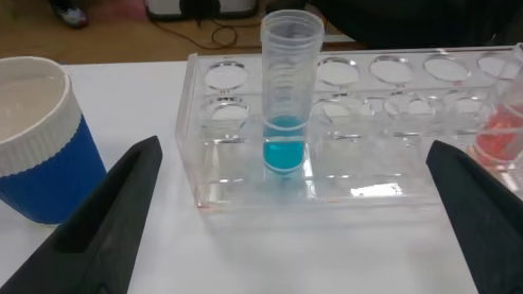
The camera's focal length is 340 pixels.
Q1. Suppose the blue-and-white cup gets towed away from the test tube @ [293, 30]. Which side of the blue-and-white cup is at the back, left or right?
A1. right

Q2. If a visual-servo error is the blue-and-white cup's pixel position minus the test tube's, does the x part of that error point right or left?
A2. left

